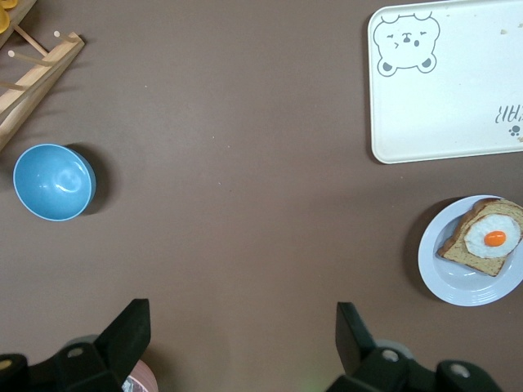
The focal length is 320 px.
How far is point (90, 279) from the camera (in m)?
0.630
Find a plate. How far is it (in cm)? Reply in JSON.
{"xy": [456, 283], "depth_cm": 61.2}
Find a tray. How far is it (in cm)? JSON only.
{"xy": [445, 59], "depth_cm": 55.3}
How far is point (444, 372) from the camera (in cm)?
9.7
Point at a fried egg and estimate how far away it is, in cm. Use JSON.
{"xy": [493, 237], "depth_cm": 56.1}
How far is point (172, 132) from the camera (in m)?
0.577
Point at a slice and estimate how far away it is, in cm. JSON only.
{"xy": [454, 251], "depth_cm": 58.6}
